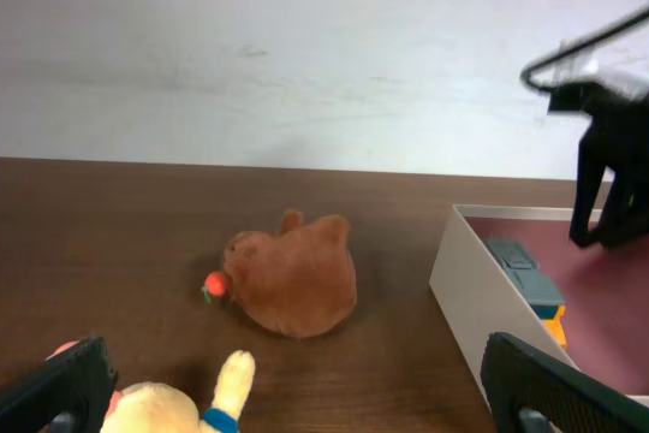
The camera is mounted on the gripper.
With a barrier placed midway between the yellow plush toy at (154, 409) and the brown plush toy at (289, 280), which side of it in the image, right or left, would the arm reach to grab the brown plush toy at (289, 280)?
right
Which way, leftward or rightward in the camera's view, must the yellow plush toy at (154, 409) be slid to knock into the brown plush toy at (289, 280)?
rightward
If someone denied that the yellow plush toy at (154, 409) is nearer the camera than the brown plush toy at (289, 280), would they be wrong or right?
wrong
